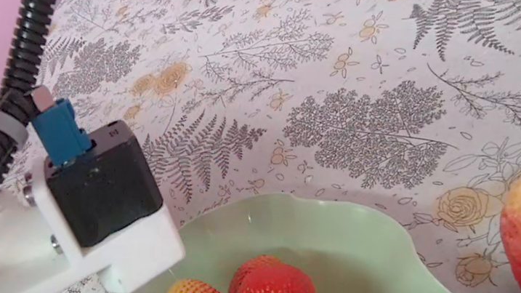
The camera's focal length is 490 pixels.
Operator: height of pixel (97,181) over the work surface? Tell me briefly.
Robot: It's 20.9 cm up.
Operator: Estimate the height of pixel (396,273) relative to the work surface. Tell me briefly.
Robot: Its height is 4.7 cm.
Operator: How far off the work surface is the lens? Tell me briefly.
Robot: It's 28.9 cm up.
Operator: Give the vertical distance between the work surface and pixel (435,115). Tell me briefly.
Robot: Its height is 0.0 cm.
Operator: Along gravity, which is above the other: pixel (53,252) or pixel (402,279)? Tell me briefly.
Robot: Pixel (53,252) is higher.
